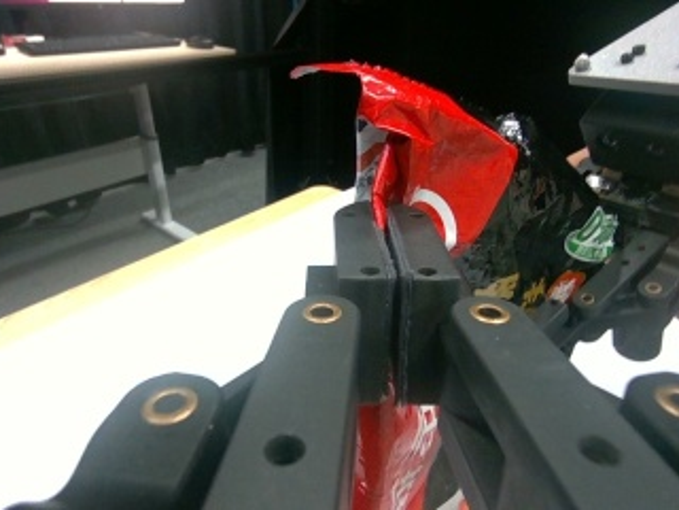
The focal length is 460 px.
I'm wondering how far pixel (510, 58) is from the red foil at (429, 160).
=> 114.1 cm.
Is the camera more than 90 cm away from pixel (202, 207)? (yes/no)
=> Yes.
How far from the camera would you say the red foil at (429, 160) is?
=> 11.8 cm.
Is pixel (198, 49) farther from the camera than pixel (391, 281), or is it the other way around?
=> Pixel (198, 49).
Check whether the distance from the camera to pixel (26, 264) is below 300 cm. (yes/no)
=> Yes.
